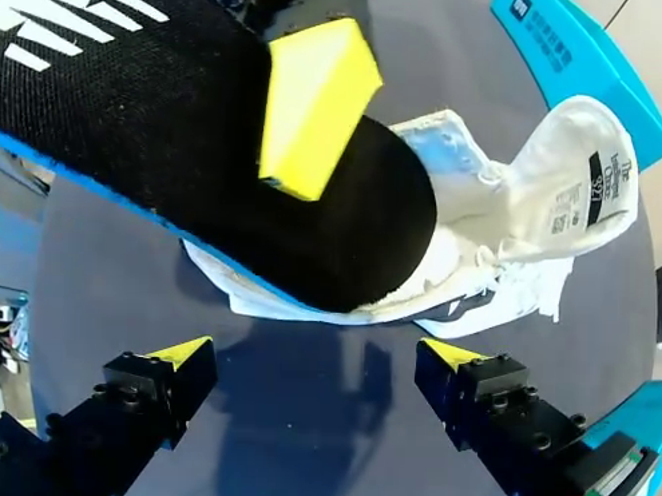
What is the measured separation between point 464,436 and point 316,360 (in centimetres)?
14.0

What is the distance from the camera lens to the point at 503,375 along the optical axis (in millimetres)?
66

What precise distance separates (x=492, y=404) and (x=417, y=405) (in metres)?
0.155

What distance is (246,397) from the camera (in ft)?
0.593

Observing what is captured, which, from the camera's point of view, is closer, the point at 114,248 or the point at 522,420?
the point at 522,420

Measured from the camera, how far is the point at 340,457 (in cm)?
17.5

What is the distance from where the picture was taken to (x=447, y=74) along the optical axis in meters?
0.274

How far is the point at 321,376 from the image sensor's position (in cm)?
19.0

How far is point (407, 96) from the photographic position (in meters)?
0.256

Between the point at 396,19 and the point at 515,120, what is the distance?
0.714 ft

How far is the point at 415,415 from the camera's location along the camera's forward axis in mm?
188

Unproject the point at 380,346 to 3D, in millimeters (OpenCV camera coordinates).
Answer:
(37, 74, 198)

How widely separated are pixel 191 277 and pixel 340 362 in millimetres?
129

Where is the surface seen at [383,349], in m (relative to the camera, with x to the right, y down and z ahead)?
(0.039, 0.076, 0.198)

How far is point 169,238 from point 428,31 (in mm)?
418

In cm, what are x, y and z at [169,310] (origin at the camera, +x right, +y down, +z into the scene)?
(-12.5, 5.0, 18.9)

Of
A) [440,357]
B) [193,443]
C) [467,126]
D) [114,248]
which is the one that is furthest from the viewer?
[467,126]

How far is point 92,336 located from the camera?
0.174 m

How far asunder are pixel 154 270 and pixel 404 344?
205 mm

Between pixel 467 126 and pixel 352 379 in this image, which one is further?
pixel 467 126

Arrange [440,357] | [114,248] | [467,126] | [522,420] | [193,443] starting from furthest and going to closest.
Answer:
[467,126]
[114,248]
[193,443]
[440,357]
[522,420]

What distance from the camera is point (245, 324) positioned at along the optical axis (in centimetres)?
19.4
